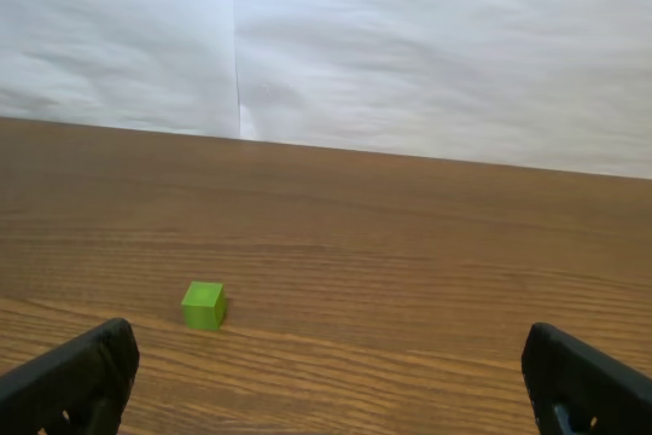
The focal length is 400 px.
**Left of the end effector or right of it, where's the green cube at (204, 306)?
[1] right
[2] left**
[2]

**Tell me the distance from the viewpoint to the green cube at (204, 306).
[1] 0.593 meters
[2] 0.157 meters
[3] 0.305 meters**
[3]

